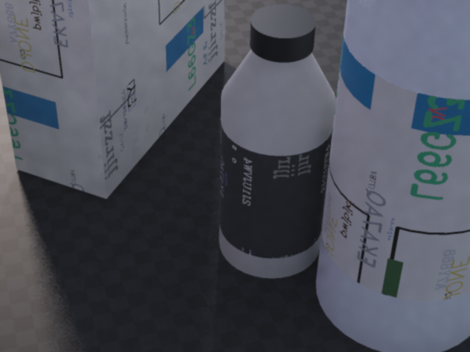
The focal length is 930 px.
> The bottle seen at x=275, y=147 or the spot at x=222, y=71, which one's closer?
The nearer one is the bottle seen at x=275, y=147.
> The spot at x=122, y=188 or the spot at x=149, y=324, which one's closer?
The nearer one is the spot at x=149, y=324.
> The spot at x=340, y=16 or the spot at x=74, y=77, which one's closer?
The nearer one is the spot at x=74, y=77.
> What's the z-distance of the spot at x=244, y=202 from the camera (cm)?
I'd estimate 46.7 cm.
